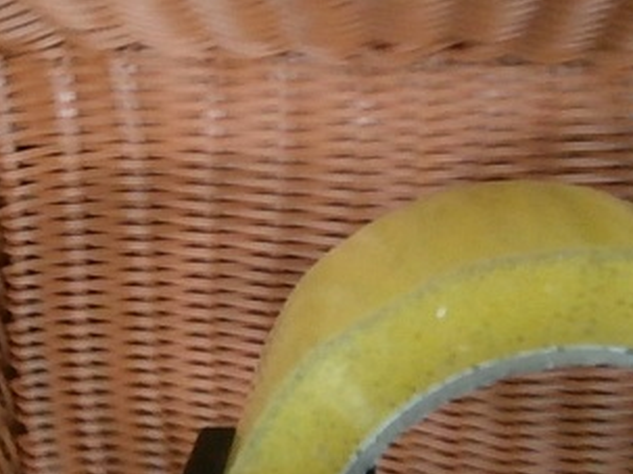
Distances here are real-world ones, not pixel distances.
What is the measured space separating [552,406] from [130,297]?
0.15 m

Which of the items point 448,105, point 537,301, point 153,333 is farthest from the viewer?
point 153,333

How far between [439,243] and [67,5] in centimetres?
14.9

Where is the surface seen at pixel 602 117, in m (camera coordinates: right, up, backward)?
(0.091, 0.038, -0.253)

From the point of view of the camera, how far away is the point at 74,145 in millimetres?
260

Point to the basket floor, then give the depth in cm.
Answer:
[122, 216], 26.7 cm

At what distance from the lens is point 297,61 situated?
25.2 cm

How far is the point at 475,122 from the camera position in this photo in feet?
0.84

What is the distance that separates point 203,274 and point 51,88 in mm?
77

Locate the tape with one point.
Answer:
(579, 297)

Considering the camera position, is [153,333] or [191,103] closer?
[191,103]

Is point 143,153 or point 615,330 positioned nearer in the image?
point 615,330

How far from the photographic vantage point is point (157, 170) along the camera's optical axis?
26.3 cm

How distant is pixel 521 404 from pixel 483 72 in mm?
117

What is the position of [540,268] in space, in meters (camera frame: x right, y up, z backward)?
(0.030, -0.004, -0.108)

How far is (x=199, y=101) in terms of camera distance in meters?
0.26

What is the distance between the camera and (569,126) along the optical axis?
255 millimetres

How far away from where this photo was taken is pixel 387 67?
25.0 centimetres

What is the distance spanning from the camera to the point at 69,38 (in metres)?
0.24
